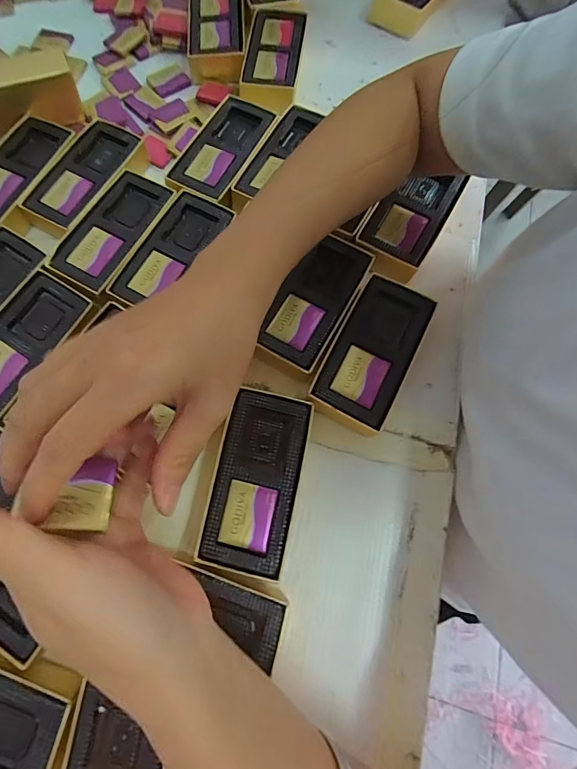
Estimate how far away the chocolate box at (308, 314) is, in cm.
32.7
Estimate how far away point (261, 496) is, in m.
0.267
